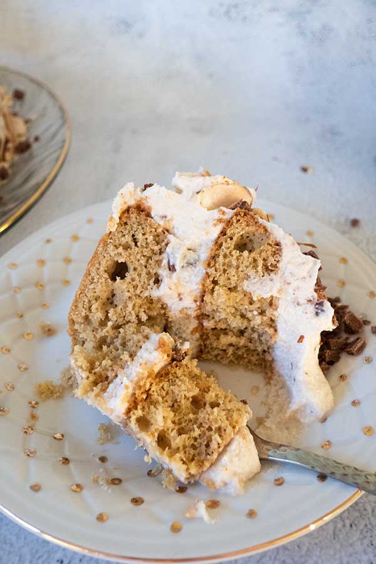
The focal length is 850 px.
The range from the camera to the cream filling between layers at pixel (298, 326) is 30.3 cm.
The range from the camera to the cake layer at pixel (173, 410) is 29.1 cm.
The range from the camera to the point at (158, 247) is 30.9 cm.
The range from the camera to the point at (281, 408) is 30.9 cm.
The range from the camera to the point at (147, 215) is 31.1 cm.
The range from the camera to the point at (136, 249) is 31.0 cm.
